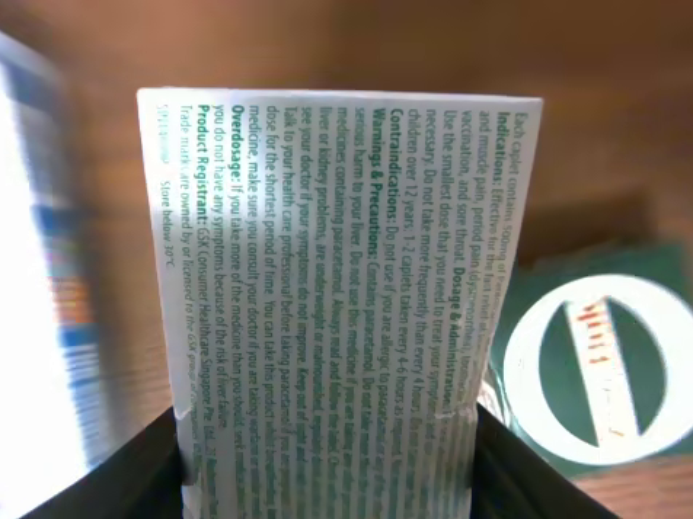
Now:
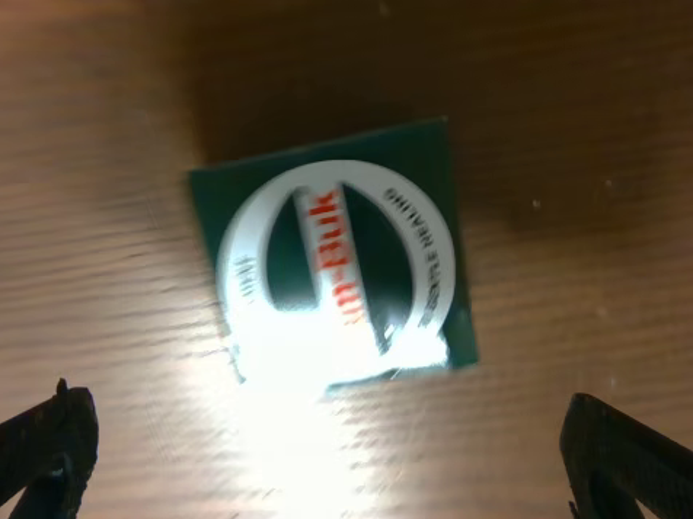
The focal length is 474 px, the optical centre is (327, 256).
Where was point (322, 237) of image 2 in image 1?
[588, 338]
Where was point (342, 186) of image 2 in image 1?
[606, 300]
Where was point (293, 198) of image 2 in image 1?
[562, 307]
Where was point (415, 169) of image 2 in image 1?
[664, 279]
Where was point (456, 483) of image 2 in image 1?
out of view
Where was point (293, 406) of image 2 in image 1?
hidden
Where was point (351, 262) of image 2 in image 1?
[613, 359]
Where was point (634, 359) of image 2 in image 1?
out of view
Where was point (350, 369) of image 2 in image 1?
[611, 454]
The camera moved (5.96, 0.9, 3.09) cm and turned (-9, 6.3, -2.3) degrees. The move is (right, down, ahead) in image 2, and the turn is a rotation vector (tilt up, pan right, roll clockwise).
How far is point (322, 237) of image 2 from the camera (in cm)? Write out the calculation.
In image 1: (588, 338)
Lens distortion: small
With the camera's turn undone = (588, 338) rotated by (9, -6.3, 2.3) degrees = (519, 269)
Shift in x = 519 - 322 = 197 px
Pixels from centre = 519 - 327 = 192 px
Depth = (focal length * move right - pixels from centre * move ahead) / shift = (474 * 5.96 - 192 * 3.09) / 197 = (2825.04 - 593.28) / 197 = 2231.76 / 197 = 11.3 cm
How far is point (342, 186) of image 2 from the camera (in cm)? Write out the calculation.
In image 1: (606, 300)
Lens distortion: small
With the camera's turn undone = (606, 300) rotated by (9, -6.3, 2.3) degrees = (539, 234)
Shift in x = 539 - 342 = 197 px
Pixels from centre = 539 - 327 = 212 px
Depth = (focal length * move right - pixels from centre * move ahead) / shift = (474 * 5.96 - 212 * 3.09) / 197 = (2825.04 - 655.08) / 197 = 2169.96 / 197 = 11.0 cm
